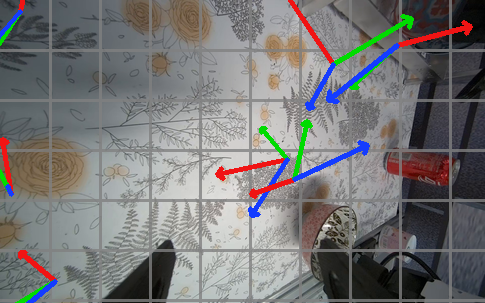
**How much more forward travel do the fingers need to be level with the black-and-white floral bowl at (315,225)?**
4.6 inches

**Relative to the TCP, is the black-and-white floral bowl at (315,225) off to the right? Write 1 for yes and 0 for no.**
1

